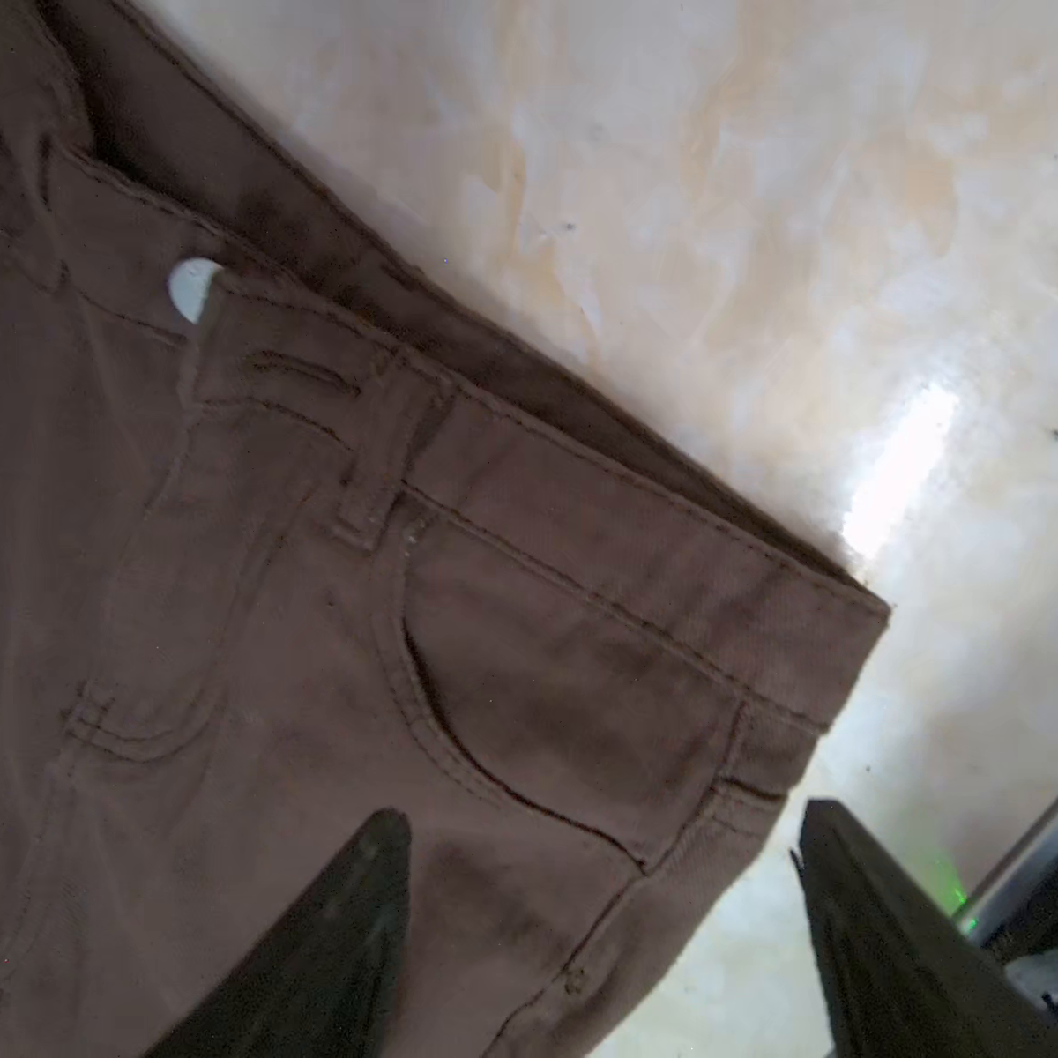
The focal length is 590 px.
For a person standing opposite the camera and facing it, which side of the pale metal button at (192, 273) is the pocket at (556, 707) on from their point of view, left or right? Answer: left
To slide the brown cloth at (180, 592) away from the centre of the photo, which side of it should you push on, left or right? Answer: right
If this image loads line by line from the top down, which of the pale metal button at (192, 273) or the pocket appears on screen first? Answer: the pale metal button
Suppose the picture is spun 180°: on which side of the pale metal button at (192, 273) does the pocket land, left or right? Answer: left
